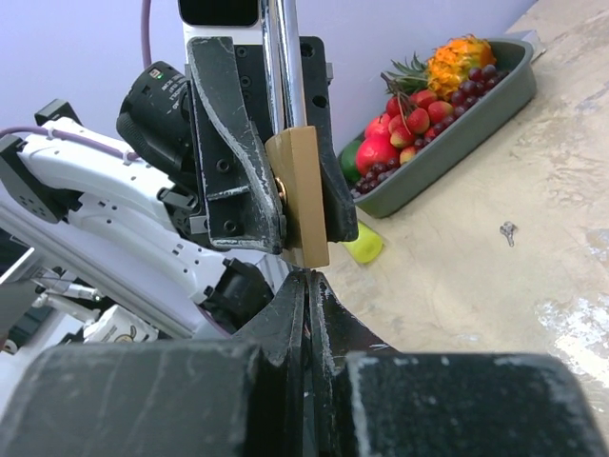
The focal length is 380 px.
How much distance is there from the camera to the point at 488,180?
490 millimetres

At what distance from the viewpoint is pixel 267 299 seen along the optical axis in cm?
55.1

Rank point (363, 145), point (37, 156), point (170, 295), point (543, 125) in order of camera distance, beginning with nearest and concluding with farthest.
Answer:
point (37, 156), point (543, 125), point (363, 145), point (170, 295)

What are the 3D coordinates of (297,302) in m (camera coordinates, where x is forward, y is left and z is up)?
(0.106, 0.004, -0.019)

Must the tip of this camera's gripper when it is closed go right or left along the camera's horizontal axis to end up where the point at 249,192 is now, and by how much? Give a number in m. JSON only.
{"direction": "left", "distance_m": 0.025}

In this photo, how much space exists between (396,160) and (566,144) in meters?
0.235

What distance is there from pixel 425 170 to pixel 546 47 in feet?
1.001

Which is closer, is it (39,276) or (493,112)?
(493,112)

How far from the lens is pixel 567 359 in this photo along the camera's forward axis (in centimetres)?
28.8

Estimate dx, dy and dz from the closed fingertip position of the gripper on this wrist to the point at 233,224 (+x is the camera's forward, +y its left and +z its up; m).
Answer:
(0.033, 0.037, 0.023)

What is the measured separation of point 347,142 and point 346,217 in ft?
2.280

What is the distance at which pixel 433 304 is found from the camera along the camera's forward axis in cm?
42.1

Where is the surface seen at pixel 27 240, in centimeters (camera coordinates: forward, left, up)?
(69.2, 53.3, -1.1)

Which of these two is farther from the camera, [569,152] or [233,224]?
[569,152]

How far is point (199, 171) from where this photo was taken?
7.66 inches

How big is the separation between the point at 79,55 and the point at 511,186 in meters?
0.700

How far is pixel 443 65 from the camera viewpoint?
24.07 inches

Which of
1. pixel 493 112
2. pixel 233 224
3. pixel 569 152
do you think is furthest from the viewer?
pixel 493 112

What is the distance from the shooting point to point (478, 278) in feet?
1.312

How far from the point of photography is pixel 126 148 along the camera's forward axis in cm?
35.9

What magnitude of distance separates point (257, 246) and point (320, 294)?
3.5 centimetres

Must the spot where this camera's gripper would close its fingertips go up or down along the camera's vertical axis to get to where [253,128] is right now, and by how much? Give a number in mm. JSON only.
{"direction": "up", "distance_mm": 62}

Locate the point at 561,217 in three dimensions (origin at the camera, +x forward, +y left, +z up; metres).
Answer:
(0.375, -0.253, 0.017)

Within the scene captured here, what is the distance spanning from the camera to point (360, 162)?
664 mm

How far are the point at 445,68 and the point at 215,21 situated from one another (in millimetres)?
516

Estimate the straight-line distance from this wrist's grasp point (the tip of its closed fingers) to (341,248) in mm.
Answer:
502

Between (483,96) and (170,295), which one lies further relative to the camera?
(170,295)
